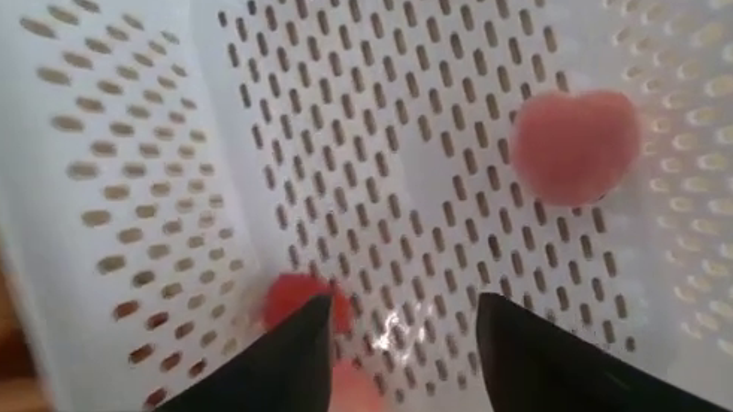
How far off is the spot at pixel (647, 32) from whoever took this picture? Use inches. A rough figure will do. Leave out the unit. 5
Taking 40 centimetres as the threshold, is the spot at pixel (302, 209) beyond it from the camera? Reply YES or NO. NO.
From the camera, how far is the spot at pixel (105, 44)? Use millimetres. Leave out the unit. 129
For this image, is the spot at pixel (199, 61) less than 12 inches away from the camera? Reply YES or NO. YES.
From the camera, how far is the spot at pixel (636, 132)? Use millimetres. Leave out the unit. 125
